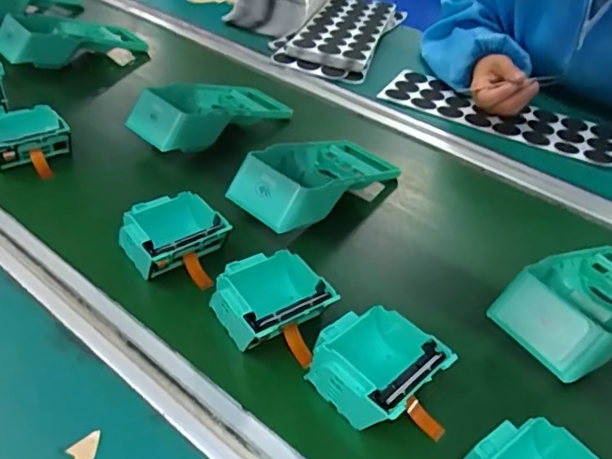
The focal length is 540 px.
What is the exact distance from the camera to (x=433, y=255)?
52.0cm

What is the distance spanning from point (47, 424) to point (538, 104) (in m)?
0.704

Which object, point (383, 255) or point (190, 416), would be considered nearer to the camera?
point (190, 416)

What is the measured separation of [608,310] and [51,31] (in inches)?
28.35

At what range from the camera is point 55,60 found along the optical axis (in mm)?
724

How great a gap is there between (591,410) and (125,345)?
1.119 feet

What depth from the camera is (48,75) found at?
0.712 metres

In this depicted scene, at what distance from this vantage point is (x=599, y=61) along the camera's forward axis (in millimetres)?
729

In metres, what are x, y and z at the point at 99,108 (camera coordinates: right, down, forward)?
(-0.259, -0.152, 0.678)

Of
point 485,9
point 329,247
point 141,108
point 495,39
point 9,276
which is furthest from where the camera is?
point 485,9

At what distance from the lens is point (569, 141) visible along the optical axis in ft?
2.240

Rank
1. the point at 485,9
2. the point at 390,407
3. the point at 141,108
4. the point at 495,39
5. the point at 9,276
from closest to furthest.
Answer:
1. the point at 390,407
2. the point at 9,276
3. the point at 141,108
4. the point at 495,39
5. the point at 485,9

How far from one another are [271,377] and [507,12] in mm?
655

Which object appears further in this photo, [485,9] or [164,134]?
[485,9]

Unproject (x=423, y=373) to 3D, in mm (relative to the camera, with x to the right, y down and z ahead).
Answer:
(78, 95, 356)

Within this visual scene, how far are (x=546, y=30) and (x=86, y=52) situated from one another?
637 millimetres

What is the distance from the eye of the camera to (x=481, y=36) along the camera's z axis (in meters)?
0.712

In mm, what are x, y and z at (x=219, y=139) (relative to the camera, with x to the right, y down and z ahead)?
(-98, -101, 606)

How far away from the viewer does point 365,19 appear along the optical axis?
0.905m

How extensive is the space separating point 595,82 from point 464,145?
25.1 cm

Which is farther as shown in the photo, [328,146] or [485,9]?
[485,9]

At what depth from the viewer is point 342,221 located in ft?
1.741

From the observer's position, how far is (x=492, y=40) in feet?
2.322
